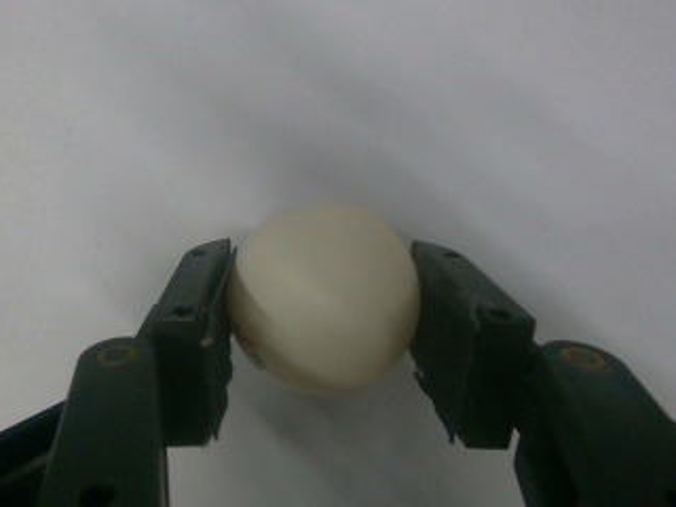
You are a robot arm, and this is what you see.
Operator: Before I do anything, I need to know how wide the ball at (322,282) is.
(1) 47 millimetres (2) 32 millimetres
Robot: (2) 32 millimetres
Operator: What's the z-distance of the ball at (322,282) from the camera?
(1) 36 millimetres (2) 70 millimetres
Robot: (2) 70 millimetres
